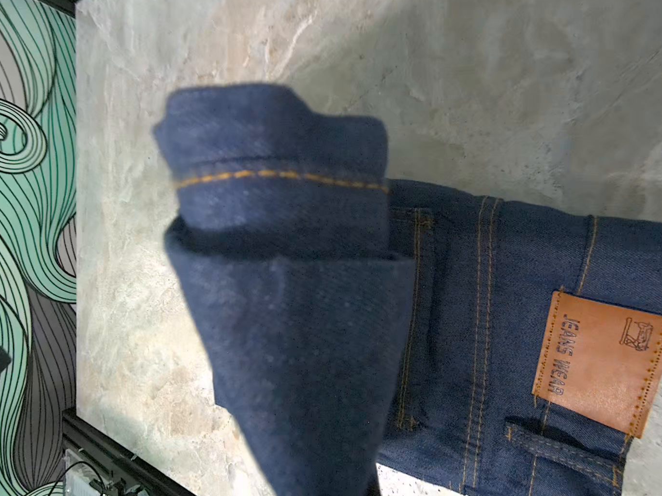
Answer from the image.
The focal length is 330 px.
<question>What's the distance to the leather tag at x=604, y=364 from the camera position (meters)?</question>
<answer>Approximately 0.175 m</answer>
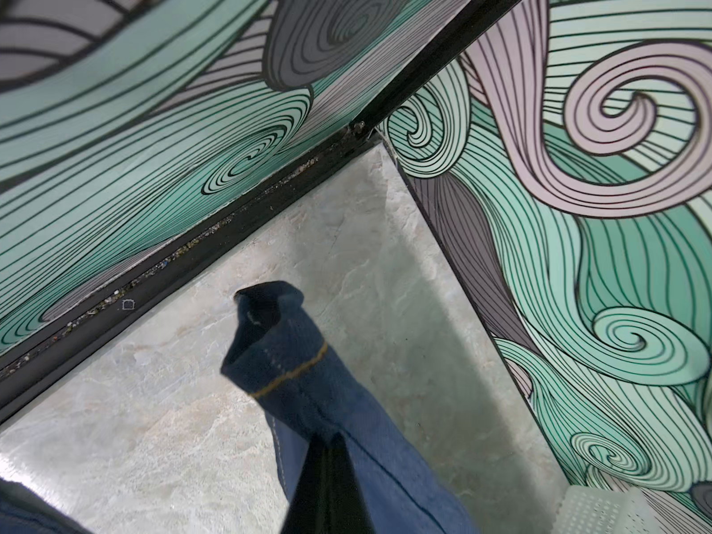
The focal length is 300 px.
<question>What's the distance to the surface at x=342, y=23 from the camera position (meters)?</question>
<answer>Approximately 0.170 m</answer>
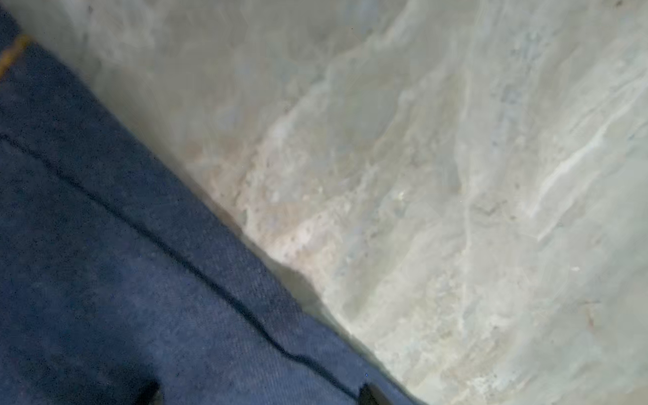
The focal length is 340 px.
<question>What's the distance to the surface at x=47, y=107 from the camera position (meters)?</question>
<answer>Approximately 0.050 m</answer>
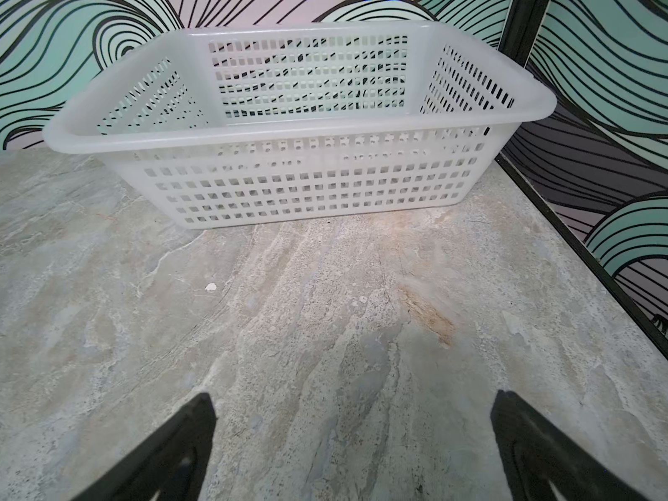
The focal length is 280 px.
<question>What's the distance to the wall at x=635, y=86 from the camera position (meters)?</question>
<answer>Approximately 0.241 m</answer>
